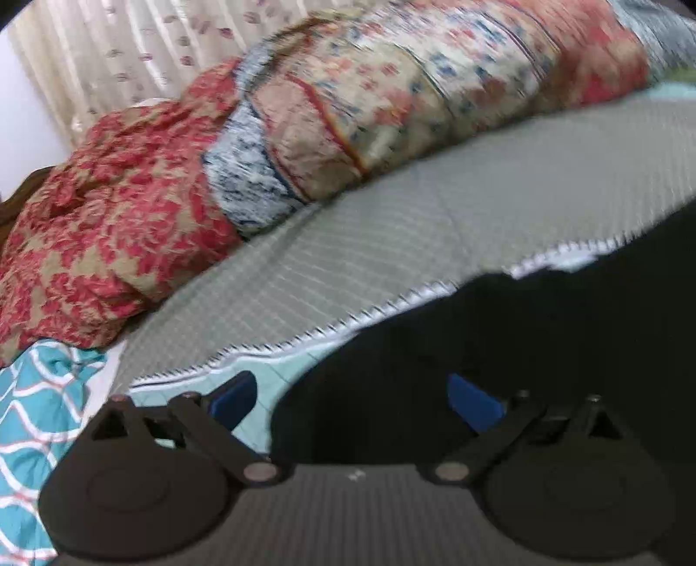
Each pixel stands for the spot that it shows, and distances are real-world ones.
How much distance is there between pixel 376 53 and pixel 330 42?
0.213 metres

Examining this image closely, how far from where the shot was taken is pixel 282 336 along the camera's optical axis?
0.248 m

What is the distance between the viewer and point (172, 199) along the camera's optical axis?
324mm

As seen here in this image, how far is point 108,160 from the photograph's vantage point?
0.487 m

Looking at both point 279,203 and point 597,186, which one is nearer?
point 597,186

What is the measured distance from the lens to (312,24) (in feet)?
1.426

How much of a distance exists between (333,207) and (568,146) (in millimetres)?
259

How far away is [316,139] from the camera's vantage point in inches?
11.61

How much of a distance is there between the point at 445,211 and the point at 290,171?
0.523 feet

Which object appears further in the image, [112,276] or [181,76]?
[181,76]

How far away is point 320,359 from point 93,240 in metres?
0.434

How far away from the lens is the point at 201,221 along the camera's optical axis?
323mm

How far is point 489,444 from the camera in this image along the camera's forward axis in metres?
0.069

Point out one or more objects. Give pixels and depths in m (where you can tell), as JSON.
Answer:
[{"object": "black pants", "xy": [521, 331]}, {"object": "curtain", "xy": [109, 52]}, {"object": "flowery quilt", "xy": [391, 86], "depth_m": 0.272}]

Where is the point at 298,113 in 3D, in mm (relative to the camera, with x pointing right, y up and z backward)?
(-61, 197, -299)

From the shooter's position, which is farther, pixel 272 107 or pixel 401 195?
pixel 272 107

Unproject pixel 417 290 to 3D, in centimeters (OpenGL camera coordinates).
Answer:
(4.2, 0.6, -22.0)

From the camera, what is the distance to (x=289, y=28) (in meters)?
0.438
